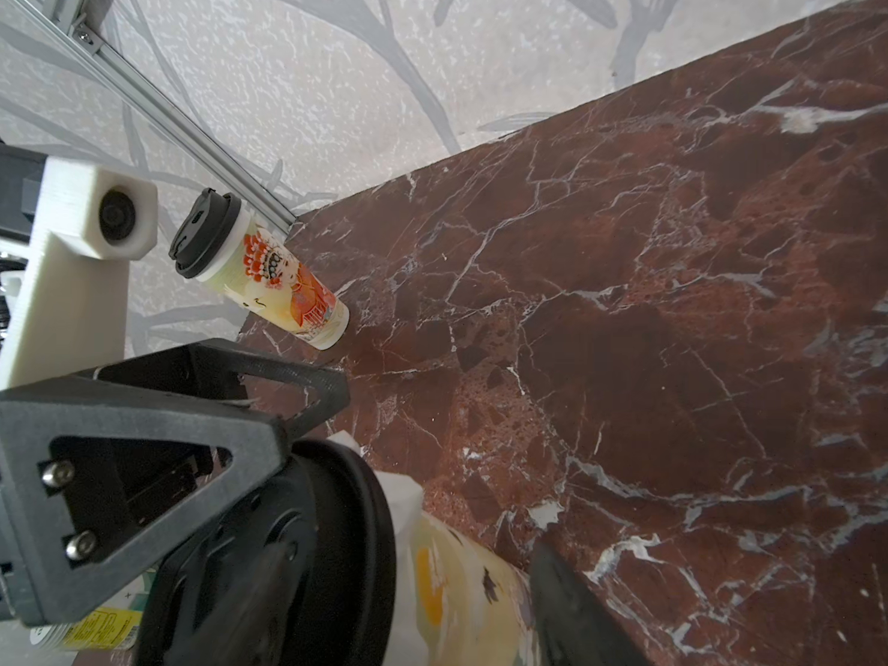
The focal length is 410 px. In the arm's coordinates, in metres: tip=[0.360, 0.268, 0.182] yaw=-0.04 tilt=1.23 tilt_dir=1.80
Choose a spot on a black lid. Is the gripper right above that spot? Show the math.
Black lid: pixel (202, 233)
Going straight down, the gripper lands at: (619, 627)
Gap right in the image ≈ -0.225 m
Gap up in the image ≈ 0.268 m
Image right, in the arm's axes = (cos(yaw), sin(yaw)) = (cos(-0.04), sin(-0.04)) = (0.999, -0.040)
Image up, in the arm's axes = (-sin(yaw), cos(yaw)) = (0.040, 0.999)
Move = gap right · image right + gap up · image up = -0.225 · (0.999, -0.040) + 0.268 · (0.040, 0.999) = (-0.214, 0.277) m
Goal = tip + move = (0.360, 0.268) + (-0.214, 0.277) = (0.146, 0.545) m
Length of the move = √((-0.214)² + 0.277²) = 0.350 m
Lined up (within 0.02 m)? 0.350 ≥ 0.02, so no
